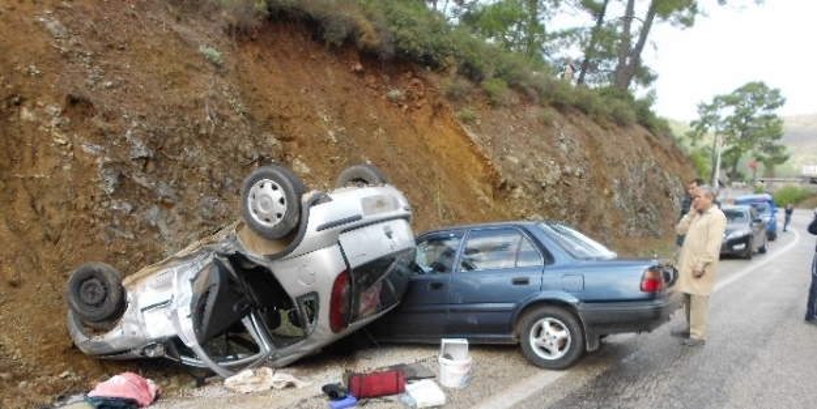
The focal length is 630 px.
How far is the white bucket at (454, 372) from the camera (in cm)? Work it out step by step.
Opposite edges: (438, 369), (471, 369)
True size ≈ 27.2 cm
Size in pixels = 471 - 438 = 33 px
Depth = focal length · true size / size in pixels = 630 · 27.2 / 33 = 519.3 cm
